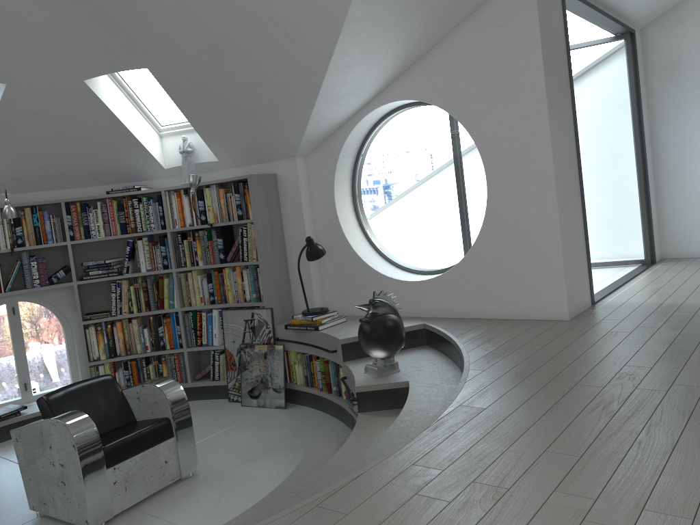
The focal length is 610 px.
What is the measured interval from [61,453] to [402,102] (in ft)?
11.5

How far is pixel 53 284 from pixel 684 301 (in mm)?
5312

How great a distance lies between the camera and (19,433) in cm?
373

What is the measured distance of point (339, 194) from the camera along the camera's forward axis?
17.9 ft

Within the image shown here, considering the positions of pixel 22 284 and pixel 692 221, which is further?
pixel 692 221

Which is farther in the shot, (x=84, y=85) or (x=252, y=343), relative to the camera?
(x=252, y=343)

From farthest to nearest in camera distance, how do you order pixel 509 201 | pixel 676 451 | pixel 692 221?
1. pixel 692 221
2. pixel 509 201
3. pixel 676 451

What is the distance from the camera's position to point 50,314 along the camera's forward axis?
29.7 m

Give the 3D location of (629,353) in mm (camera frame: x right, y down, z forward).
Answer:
(1515, 592, 3279)

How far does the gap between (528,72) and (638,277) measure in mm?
2517

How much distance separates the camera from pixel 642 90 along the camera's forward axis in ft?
20.8

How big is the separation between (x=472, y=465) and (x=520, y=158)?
105 inches

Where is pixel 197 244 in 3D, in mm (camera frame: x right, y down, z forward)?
(-1437, 1, 5724)

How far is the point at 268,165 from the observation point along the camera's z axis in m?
5.66

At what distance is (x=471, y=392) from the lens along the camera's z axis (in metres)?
2.97

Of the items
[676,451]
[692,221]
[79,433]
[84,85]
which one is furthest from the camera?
[692,221]

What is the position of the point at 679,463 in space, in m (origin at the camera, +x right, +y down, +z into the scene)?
(1.09, 0.72, 2.00)

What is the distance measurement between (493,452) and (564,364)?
3.83 feet

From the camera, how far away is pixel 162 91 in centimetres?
1885

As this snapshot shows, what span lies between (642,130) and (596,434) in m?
4.82

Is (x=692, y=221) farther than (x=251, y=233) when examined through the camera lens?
Yes

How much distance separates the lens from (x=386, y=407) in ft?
12.7

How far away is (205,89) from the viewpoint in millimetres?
4790
